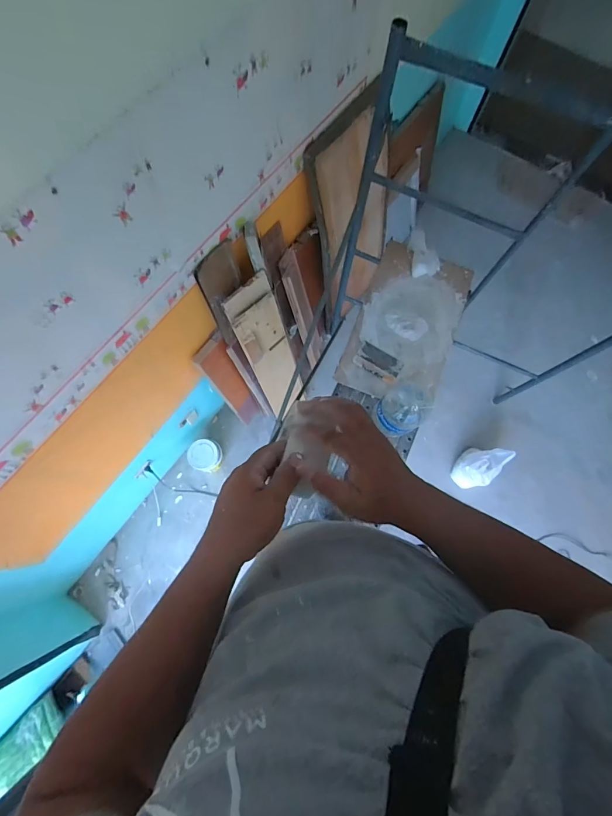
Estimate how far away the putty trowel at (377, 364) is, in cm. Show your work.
Opposite edges: (357, 351), (398, 374)
Physical size ≈ 20.0 cm
Size in pixels = √((398 - 357)² + (374 - 351)²) = 47 px
Focal length ≈ 360 px
Depth = focal length × physical size / size in pixels = 360 × 20.0 / 47 = 153.2 cm
